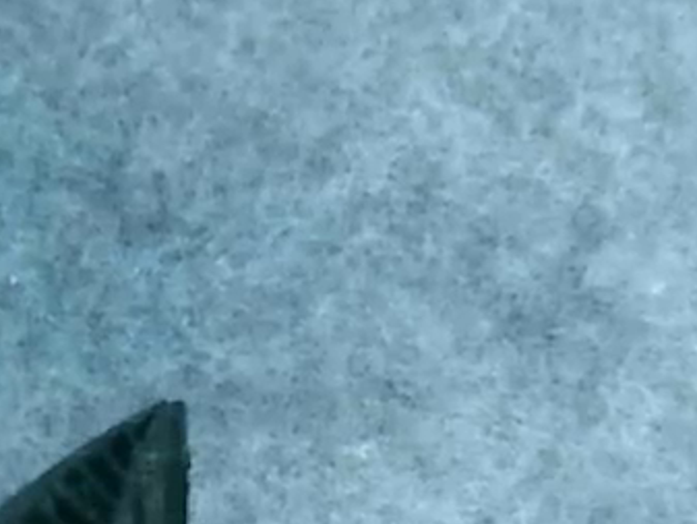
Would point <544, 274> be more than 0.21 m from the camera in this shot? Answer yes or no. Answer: no
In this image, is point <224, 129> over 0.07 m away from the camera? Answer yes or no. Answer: yes
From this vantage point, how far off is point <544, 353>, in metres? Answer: Point <544, 353> sits about 0.135 m away.
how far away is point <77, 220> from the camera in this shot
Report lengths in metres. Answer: I'd say 0.124 m.
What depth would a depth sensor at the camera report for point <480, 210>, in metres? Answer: Somewhere near 0.132 m.
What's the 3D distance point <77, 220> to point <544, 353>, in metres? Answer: Roughly 0.068 m in a straight line.
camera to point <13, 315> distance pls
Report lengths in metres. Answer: Looks like 0.124 m.
